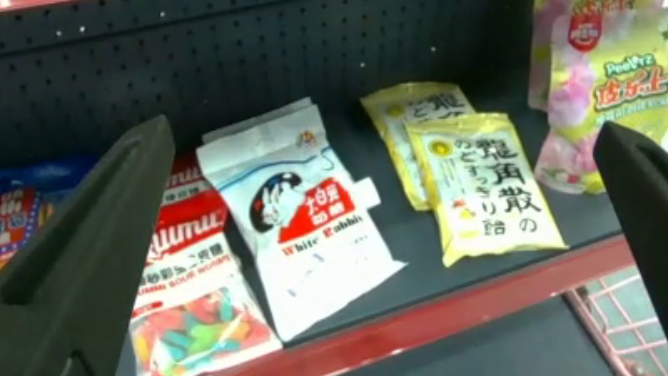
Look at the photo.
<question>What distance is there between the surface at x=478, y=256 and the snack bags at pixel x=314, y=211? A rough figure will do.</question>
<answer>Around 7 in</answer>
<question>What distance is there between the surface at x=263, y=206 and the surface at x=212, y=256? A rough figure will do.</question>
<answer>Around 3 in</answer>
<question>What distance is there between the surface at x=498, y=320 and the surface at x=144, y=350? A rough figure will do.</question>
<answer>Around 24 in</answer>
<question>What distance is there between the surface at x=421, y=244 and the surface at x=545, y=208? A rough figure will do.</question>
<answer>Around 6 in</answer>
